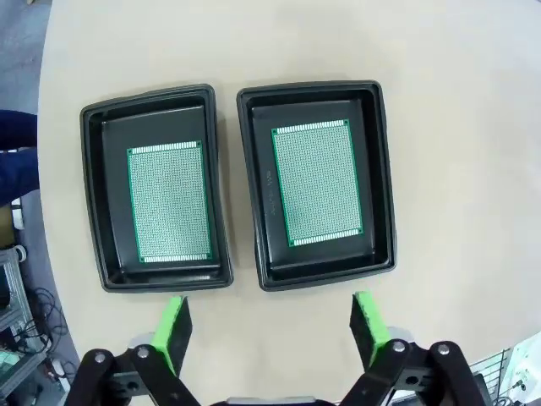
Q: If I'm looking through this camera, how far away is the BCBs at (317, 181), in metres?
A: 0.302 metres, roughly.
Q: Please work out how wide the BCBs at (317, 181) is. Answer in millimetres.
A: Looks like 79 millimetres.
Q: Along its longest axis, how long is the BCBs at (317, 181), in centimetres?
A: Looks like 11.9 centimetres.
